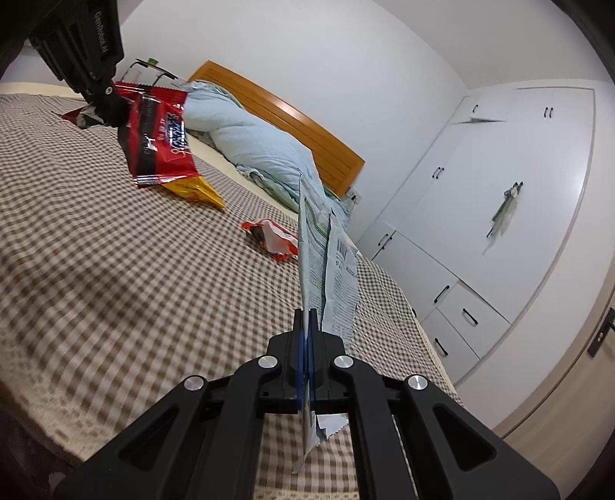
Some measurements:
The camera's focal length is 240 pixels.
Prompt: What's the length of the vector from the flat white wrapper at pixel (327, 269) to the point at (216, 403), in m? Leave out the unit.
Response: 0.094

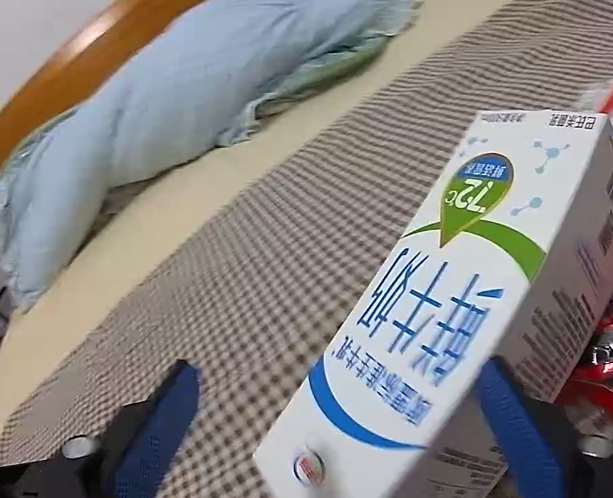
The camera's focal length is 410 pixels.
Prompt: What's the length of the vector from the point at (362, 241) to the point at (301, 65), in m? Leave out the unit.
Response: 0.601

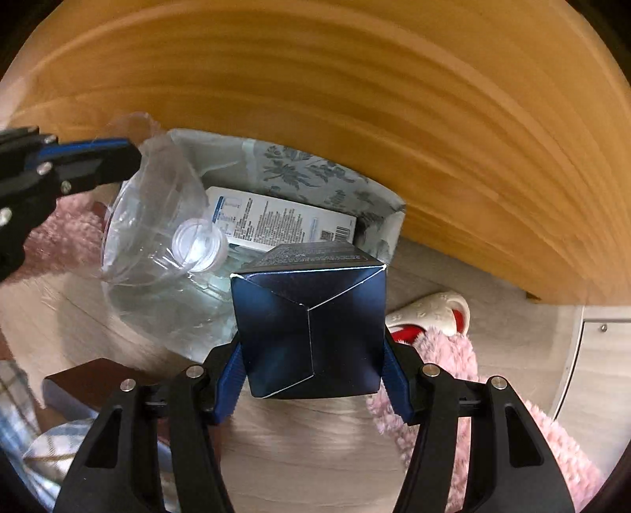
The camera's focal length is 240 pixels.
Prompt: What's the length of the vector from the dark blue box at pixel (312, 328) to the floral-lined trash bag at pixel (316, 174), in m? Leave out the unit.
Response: 0.160

